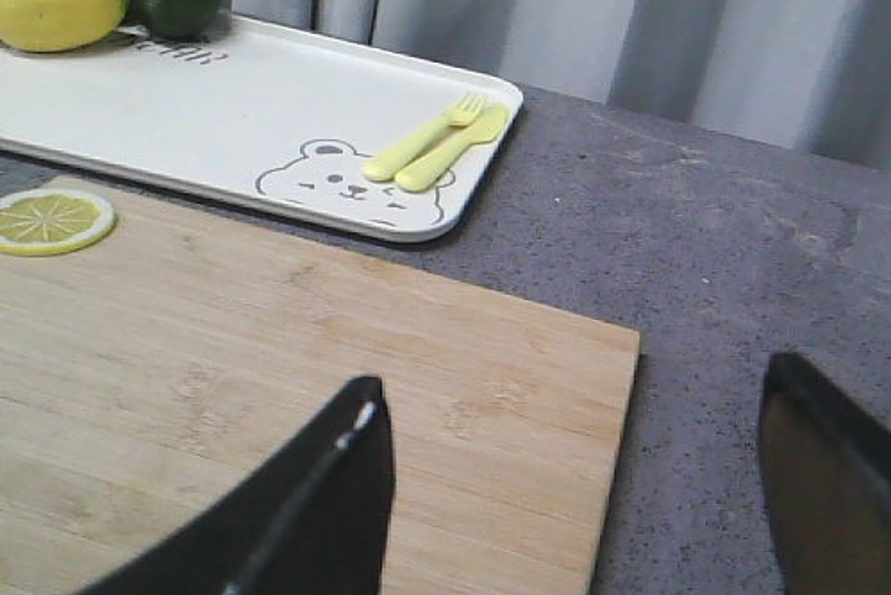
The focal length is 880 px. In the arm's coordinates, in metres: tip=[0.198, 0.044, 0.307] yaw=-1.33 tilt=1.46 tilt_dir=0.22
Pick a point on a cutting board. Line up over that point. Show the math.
Cutting board: at (168, 349)
Going straight down, the gripper lands: below the picture
Offset right in the picture ~ -0.150 m
Offset up in the picture ~ 0.214 m
Picture right, in the arm's axes = (cos(yaw), sin(yaw)) = (cos(-1.33), sin(-1.33)) = (0.238, -0.971)
Picture up, in the arm's axes = (-sin(yaw), cos(yaw)) = (0.971, 0.238)
Move = offset right * picture right + offset up * picture up = -0.150 * (0.238, -0.971) + 0.214 * (0.971, 0.238) = (0.172, 0.197) m
Goal = tip + move = (0.198, 0.044) + (0.172, 0.197) = (0.370, 0.241) m
Distance to move = sqrt(0.172**2 + 0.197**2) = 0.262 m
Lined up before the move (within 0.02 m)? 0.262 >= 0.02, so no
